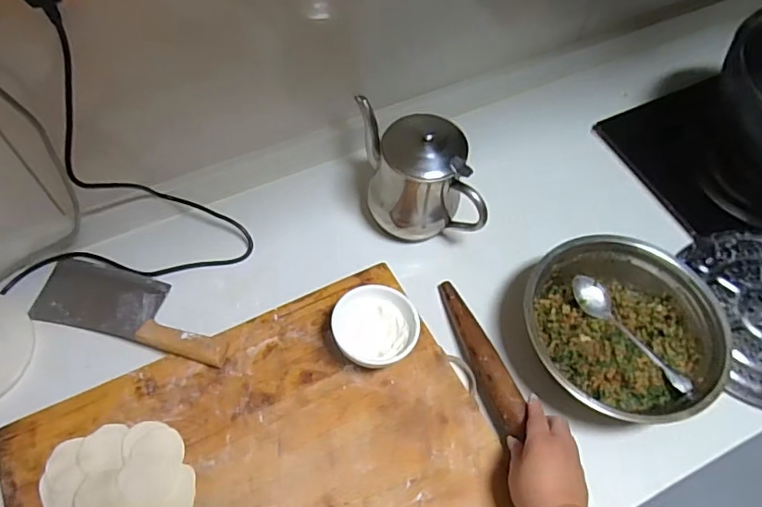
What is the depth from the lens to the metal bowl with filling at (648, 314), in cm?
62.6
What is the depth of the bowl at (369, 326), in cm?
61.2
